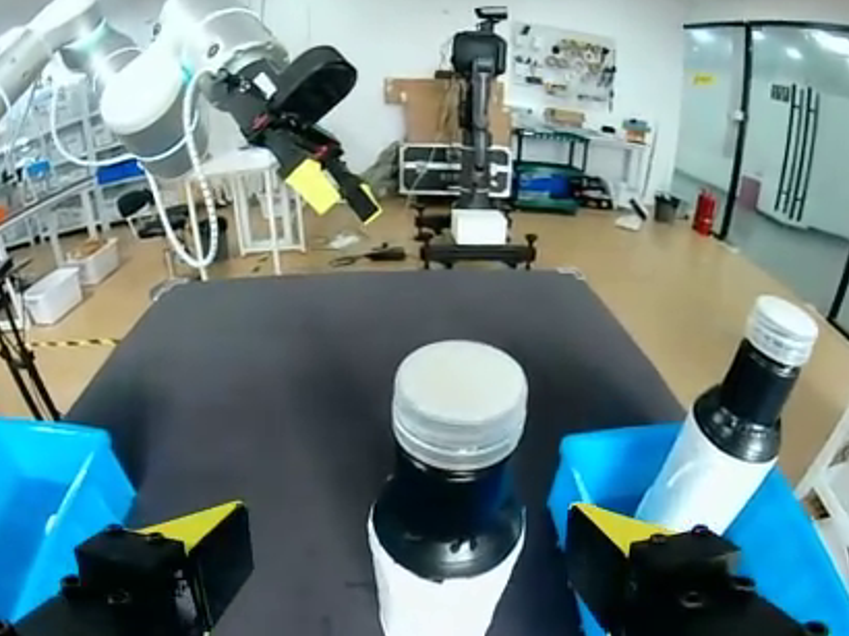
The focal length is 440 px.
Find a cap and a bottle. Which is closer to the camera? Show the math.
Cap: pixel (458, 396), depth ≈ 12.1 cm
Bottle: pixel (725, 452), depth ≈ 18.7 cm
Depths: 12.1 < 18.7
Closer to the camera: cap
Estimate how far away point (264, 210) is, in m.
2.972
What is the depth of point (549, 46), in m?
3.346
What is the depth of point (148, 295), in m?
2.256
